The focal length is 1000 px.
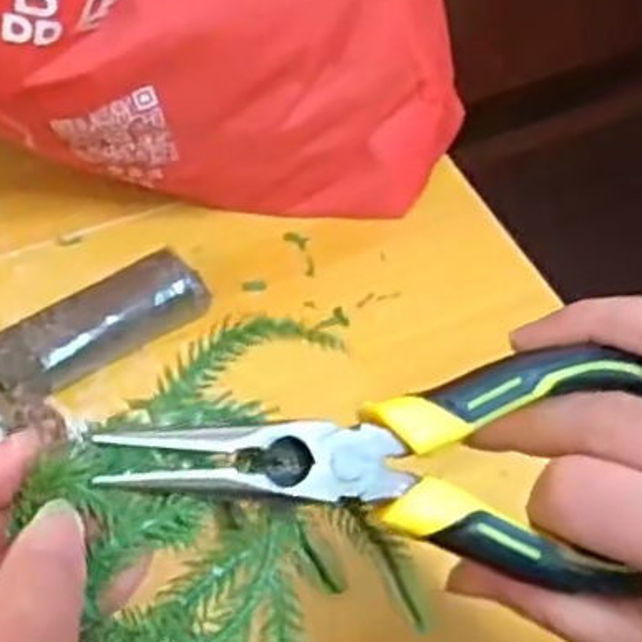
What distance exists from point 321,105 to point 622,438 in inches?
12.25

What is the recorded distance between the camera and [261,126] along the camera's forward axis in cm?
50.8

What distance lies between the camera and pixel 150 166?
492mm

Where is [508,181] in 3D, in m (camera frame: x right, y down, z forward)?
(0.176, -0.131, 0.965)

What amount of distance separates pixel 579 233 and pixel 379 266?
0.408 metres

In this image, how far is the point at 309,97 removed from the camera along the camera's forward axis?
0.505 meters

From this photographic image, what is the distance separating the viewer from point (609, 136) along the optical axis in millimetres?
841

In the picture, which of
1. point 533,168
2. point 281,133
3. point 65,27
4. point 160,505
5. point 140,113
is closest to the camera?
point 160,505

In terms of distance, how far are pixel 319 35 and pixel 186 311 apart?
0.488 feet

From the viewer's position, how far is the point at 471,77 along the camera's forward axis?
0.949 metres

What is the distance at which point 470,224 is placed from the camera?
56.4cm

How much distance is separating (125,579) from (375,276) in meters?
0.343

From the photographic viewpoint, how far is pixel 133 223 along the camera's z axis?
535 millimetres

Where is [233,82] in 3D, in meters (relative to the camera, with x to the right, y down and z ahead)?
(-0.042, -0.114, 0.487)

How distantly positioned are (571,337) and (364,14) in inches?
11.76

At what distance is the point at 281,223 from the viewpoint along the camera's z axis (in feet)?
1.816

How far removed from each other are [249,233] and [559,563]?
1.110 ft

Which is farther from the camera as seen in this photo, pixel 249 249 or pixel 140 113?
pixel 249 249

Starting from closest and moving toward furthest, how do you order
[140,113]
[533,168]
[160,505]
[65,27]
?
[160,505]
[65,27]
[140,113]
[533,168]

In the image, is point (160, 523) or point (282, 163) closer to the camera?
point (160, 523)

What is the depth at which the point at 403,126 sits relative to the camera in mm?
552

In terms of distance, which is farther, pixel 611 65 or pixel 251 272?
pixel 611 65

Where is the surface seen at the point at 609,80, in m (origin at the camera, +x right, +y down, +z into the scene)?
(0.229, -0.190, 0.822)
